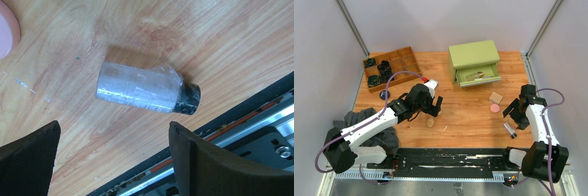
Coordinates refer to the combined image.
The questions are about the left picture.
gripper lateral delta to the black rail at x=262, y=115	16.2 cm right
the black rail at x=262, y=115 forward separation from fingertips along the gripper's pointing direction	5.8 cm
